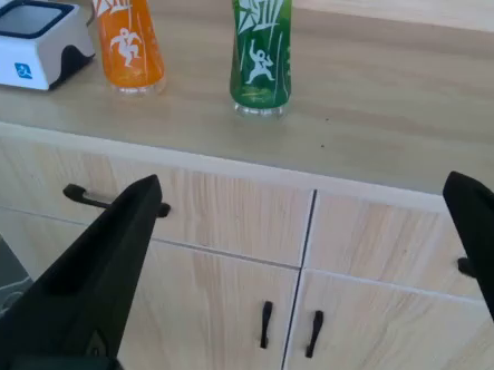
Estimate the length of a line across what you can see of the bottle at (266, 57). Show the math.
Real span ≈ 5.6 cm
Endpoints: (233, 57), (289, 58)
Span in pixels = sqrt((289 - 233)^2 + (58 - 57)^2) = 56 px
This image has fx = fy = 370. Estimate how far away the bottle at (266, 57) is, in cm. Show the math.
Distance = focal length * real span / span in pixels = 370 * 5.6 / 56 = 37.0 cm
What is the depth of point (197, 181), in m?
0.372
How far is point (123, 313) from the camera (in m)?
0.092
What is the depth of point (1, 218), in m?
0.505
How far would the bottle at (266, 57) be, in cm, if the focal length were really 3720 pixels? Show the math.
Distance = focal length * real span / span in pixels = 3720 * 5.6 / 56 = 372.0 cm
